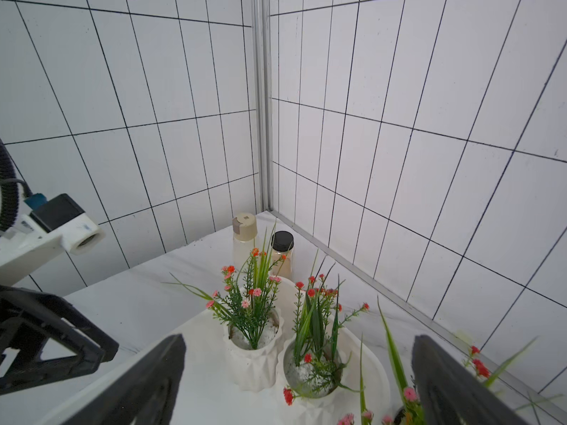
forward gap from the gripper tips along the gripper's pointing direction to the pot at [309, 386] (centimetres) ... 9.7
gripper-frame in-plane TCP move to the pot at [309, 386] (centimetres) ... 1.2 to the right and 19.9 down
